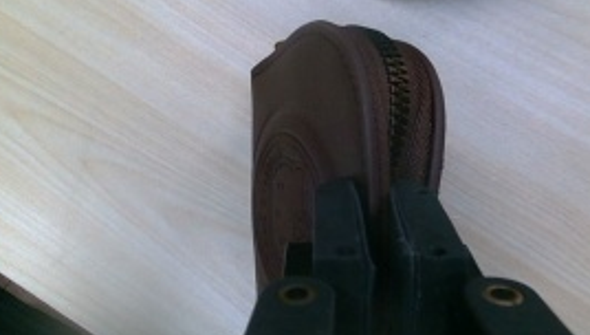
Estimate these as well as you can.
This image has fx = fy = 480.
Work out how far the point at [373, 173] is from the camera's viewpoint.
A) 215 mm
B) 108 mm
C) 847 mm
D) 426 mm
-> B
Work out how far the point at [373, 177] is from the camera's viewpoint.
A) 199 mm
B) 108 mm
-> B
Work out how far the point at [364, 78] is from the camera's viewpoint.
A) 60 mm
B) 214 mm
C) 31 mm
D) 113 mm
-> D
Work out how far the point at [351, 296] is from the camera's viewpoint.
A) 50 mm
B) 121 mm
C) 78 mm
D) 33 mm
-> C
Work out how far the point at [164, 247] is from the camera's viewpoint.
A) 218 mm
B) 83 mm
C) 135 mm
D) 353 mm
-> A
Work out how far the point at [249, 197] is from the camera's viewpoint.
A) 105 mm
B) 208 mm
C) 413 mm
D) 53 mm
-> B
